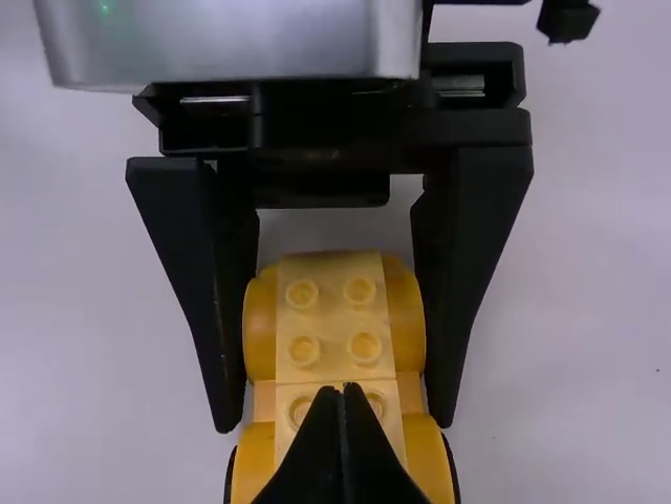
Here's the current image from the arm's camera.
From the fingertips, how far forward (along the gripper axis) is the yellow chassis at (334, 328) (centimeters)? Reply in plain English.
Moving straight along its axis, the tool tip reaches the level of the yellow chassis at (334, 328) after 1.9 cm.
